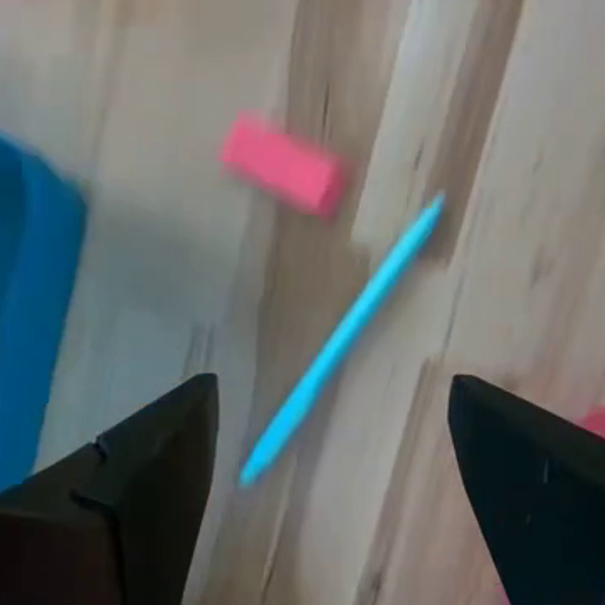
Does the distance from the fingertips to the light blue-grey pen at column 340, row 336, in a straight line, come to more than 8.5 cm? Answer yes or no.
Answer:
Yes
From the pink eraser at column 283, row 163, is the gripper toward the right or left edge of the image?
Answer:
right
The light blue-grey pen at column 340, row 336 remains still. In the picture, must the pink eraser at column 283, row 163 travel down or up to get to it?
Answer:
down
